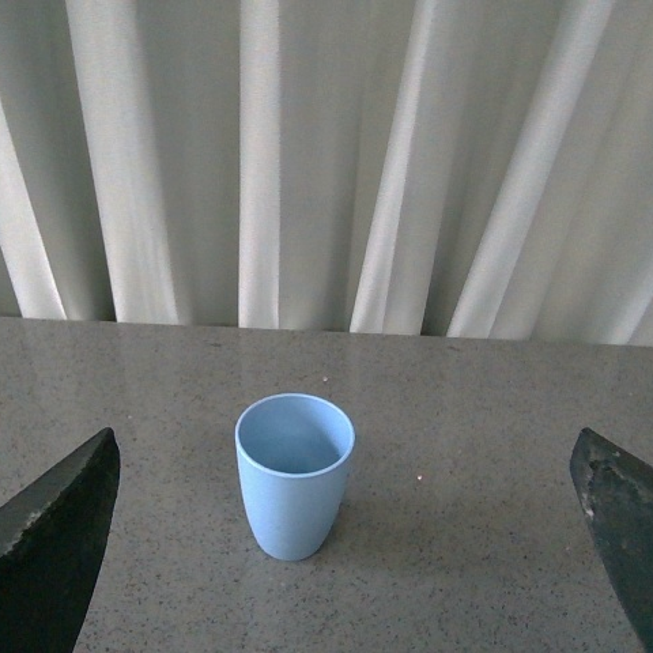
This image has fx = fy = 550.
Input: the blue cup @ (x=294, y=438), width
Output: That'd be about 2.6 inches.
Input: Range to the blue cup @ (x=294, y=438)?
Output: Maybe 15.8 inches.
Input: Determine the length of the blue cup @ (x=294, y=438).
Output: It comes to about 4.6 inches.
